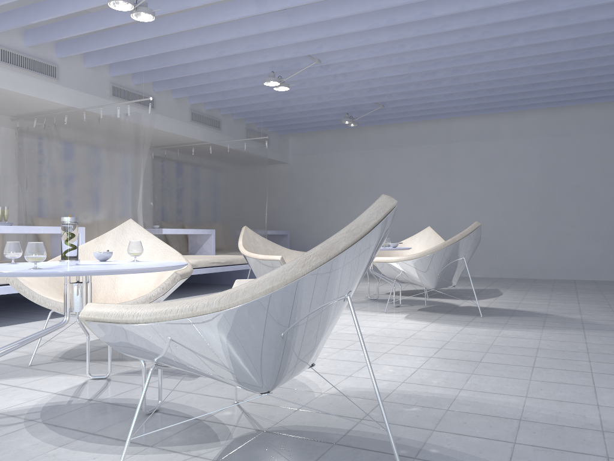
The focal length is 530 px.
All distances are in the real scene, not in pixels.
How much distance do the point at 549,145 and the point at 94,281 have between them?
7006 millimetres

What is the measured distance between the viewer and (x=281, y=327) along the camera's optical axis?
134 cm

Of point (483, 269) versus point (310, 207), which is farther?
point (310, 207)

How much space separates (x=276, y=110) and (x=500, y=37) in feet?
11.7

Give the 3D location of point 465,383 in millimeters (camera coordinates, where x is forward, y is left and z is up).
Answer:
(2310, -689, -663)

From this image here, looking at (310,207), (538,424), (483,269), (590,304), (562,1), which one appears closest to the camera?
(538,424)

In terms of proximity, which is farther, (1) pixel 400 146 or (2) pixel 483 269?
(1) pixel 400 146

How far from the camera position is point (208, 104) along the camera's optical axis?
7518mm

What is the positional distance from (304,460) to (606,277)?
24.3 feet

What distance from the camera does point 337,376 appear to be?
7.97 ft

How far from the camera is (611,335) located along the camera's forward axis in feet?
11.1

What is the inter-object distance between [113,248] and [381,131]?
259 inches

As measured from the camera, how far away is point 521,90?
6694mm

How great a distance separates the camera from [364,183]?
9.18 meters

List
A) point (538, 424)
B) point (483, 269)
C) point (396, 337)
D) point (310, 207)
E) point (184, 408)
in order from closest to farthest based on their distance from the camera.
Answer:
point (538, 424)
point (184, 408)
point (396, 337)
point (483, 269)
point (310, 207)

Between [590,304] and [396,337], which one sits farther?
[590,304]

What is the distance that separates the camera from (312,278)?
132 cm

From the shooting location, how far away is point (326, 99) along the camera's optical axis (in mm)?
7103

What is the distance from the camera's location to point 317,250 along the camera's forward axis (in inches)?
52.4

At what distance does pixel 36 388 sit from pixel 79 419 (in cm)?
53

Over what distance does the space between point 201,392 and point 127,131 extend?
368 centimetres

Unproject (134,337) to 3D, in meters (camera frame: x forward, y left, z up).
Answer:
(1.34, 0.44, -0.27)

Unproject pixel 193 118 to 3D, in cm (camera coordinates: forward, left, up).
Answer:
(729, 155, 153)
